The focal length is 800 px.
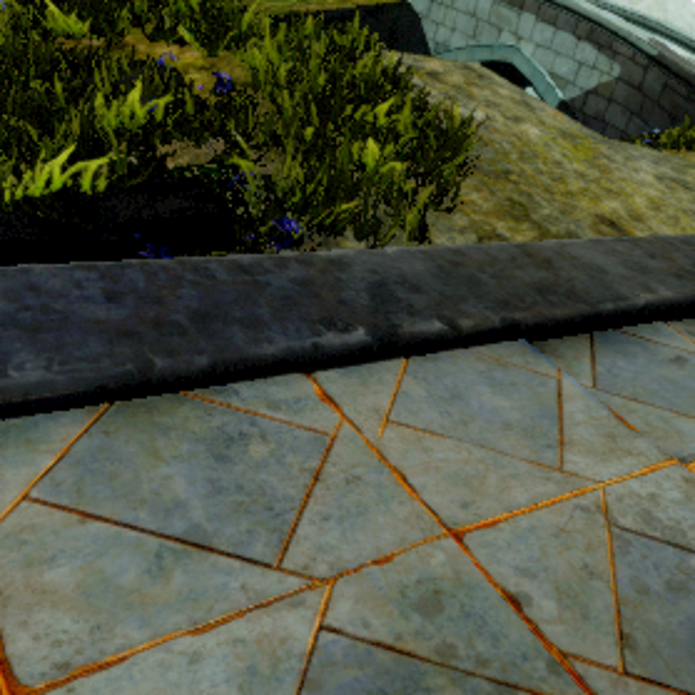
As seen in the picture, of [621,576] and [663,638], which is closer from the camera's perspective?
[663,638]

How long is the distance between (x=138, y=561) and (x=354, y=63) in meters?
4.48

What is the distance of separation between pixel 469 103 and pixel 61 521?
5.19 meters

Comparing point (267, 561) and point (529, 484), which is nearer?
point (267, 561)

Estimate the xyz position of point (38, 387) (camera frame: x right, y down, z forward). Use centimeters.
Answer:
(-82, 10, 228)

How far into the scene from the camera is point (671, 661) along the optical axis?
1962 millimetres

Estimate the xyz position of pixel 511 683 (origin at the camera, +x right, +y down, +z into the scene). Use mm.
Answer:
(383, 762, 1805)

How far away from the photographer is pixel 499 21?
19.1 meters

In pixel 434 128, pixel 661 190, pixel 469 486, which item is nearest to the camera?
pixel 469 486

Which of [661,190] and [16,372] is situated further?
[661,190]

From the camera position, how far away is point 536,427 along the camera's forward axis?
2775 millimetres

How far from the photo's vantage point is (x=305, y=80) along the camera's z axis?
4846mm

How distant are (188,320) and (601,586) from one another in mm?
1542

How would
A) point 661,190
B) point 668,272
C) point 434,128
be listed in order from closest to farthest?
point 668,272
point 434,128
point 661,190

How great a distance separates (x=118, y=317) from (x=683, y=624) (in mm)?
1918

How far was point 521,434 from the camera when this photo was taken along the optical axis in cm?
272

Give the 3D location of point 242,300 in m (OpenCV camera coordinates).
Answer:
(-0.36, -0.18, 2.92)

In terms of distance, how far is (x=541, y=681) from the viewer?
1.83 metres

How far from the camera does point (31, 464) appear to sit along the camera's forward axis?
2.13 metres

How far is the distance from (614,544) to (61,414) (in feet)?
5.33

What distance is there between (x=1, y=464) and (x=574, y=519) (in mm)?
1581

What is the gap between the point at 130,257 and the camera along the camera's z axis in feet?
10.7

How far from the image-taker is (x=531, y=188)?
548cm
